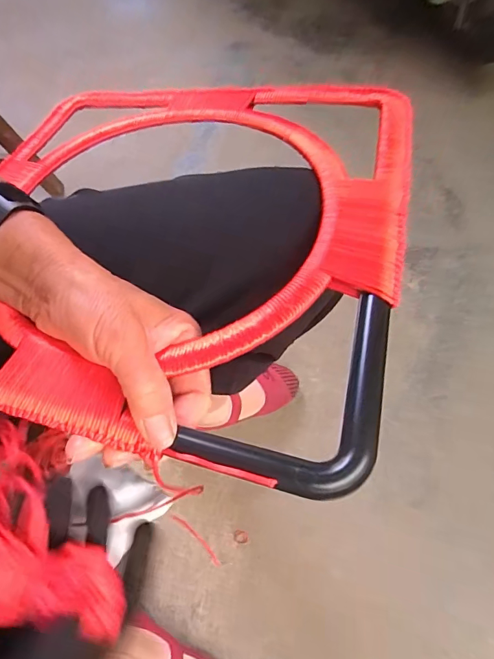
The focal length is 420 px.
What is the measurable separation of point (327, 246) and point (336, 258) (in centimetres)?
1.0

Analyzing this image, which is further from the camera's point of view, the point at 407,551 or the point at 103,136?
the point at 407,551

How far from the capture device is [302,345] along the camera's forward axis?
77.5cm

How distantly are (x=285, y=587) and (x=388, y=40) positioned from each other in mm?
1232

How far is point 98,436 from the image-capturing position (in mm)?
209

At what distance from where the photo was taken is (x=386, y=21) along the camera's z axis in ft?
3.659

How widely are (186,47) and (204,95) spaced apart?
1.134m

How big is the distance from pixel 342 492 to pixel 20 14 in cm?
181.9

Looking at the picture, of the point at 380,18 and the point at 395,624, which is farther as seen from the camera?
the point at 380,18

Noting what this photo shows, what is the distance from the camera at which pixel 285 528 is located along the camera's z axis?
2.248 ft

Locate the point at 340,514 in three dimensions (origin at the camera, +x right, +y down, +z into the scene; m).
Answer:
(0.131, 0.278, 0.698)

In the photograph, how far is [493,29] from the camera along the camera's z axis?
93.0cm

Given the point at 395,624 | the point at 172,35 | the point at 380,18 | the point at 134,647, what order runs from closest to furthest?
the point at 134,647 < the point at 395,624 < the point at 380,18 < the point at 172,35

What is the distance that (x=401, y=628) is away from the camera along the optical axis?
64.8cm

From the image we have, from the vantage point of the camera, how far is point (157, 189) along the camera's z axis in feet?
0.998

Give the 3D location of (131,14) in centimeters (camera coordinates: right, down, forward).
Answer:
(-39.1, -104.8, 125.9)

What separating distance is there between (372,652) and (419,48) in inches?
49.37

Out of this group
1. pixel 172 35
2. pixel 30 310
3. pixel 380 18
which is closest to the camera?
pixel 30 310

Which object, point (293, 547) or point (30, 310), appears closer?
point (30, 310)

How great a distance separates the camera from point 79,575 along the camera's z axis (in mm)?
201

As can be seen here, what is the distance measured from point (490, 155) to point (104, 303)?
125.8 centimetres

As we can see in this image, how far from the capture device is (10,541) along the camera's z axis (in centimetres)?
19.8

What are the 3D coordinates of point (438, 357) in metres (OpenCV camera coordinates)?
(0.319, 0.041, 0.802)
